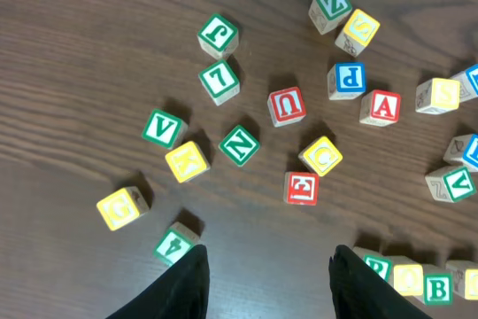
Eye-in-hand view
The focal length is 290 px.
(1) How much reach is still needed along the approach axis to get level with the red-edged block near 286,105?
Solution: about 205mm
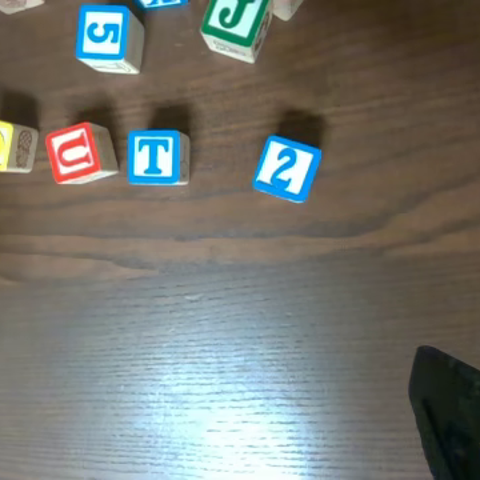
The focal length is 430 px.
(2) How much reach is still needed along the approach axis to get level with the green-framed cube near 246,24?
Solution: about 182mm
